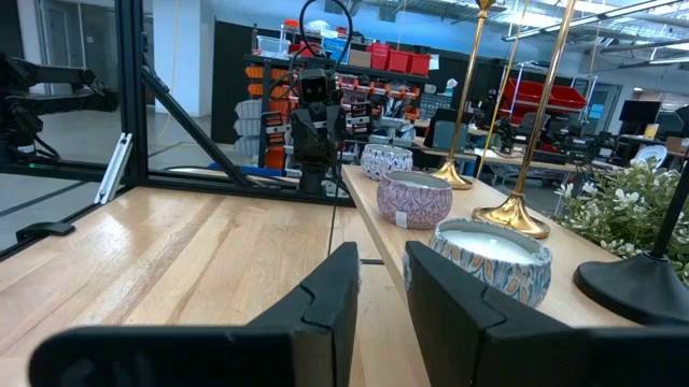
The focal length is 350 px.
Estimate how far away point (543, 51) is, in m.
4.375
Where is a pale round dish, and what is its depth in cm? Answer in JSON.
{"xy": [501, 256], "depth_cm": 16.8}
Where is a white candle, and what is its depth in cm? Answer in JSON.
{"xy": [484, 243], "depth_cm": 18.1}
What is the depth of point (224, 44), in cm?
357.4
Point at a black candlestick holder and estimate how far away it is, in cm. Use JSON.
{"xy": [635, 285], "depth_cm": 20.1}
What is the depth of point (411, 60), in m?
2.222
